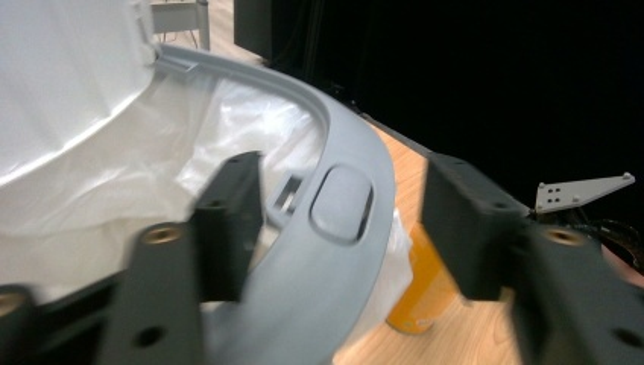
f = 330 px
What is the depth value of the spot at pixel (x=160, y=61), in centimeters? Around 20.5 cm
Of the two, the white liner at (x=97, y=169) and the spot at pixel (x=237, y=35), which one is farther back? The spot at pixel (x=237, y=35)
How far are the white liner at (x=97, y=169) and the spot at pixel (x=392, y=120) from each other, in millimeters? Around 1441 mm
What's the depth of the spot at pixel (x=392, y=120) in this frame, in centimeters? Around 155.0 cm
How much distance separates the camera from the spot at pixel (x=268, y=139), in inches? Around 7.9 in
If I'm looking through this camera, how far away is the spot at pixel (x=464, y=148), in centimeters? Around 130.5 cm
